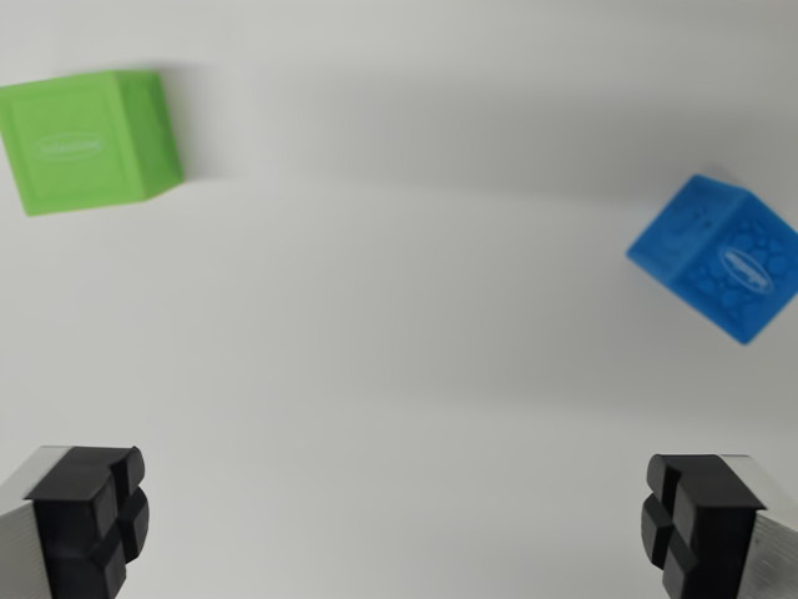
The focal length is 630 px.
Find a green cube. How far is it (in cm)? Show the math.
Pixel: (90, 140)
Endpoints: (8, 154), (169, 127)
Apparent size = sqrt((169 - 8)**2 + (154 - 127)**2) = 163 px
Actual size ~ 7.0 cm
Depth = focal length * actual size / apparent size = 630 * 7.0 / 163 = 27.1 cm
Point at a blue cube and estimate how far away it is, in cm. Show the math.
Pixel: (718, 248)
Endpoints: (687, 302), (764, 206)
Apparent size = sqrt((764 - 687)**2 + (302 - 206)**2) = 123 px
Actual size ~ 5.4 cm
Depth = focal length * actual size / apparent size = 630 * 5.4 / 123 = 27.7 cm
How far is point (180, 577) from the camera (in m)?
0.402
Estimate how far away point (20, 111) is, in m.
0.262
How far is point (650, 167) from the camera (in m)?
0.328
